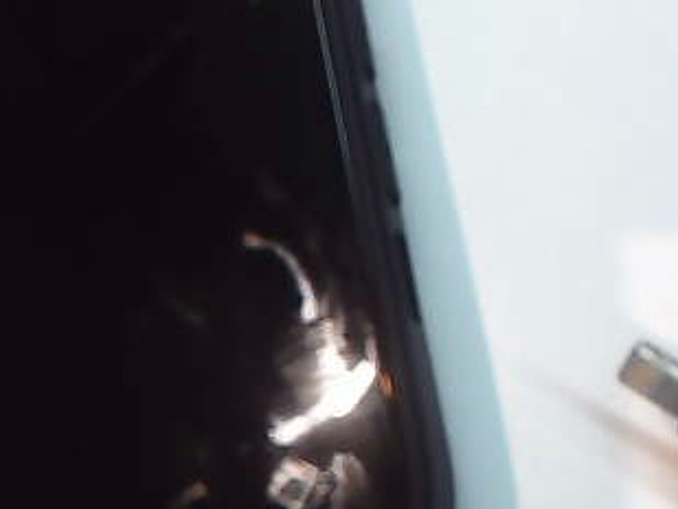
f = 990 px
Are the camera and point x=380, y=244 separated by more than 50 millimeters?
Yep.
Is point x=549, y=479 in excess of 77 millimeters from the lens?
Yep.
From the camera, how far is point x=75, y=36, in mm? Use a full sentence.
The z-distance from the camera to point x=75, y=36 is 110 millimeters.
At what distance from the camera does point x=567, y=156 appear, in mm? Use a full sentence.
The range from the camera to point x=567, y=156 is 103 millimeters.
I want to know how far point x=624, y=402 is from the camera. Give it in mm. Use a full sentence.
The distance from the camera to point x=624, y=402 is 95 millimeters.
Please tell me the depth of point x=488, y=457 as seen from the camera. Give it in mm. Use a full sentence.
The distance between the camera and point x=488, y=457 comes out to 99 millimeters.
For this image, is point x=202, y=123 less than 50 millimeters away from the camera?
Nope.
